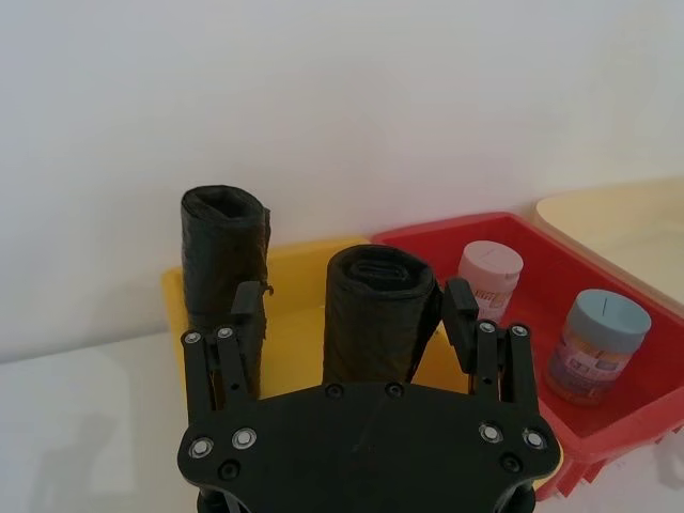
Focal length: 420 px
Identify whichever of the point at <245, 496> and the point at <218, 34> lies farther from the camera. The point at <218, 34> is the farther one.
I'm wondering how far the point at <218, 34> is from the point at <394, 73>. approx 5.5 inches
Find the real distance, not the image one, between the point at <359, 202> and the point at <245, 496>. 11.8 inches or so.
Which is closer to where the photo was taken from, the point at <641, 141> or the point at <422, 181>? The point at <422, 181> is nearer the lens.
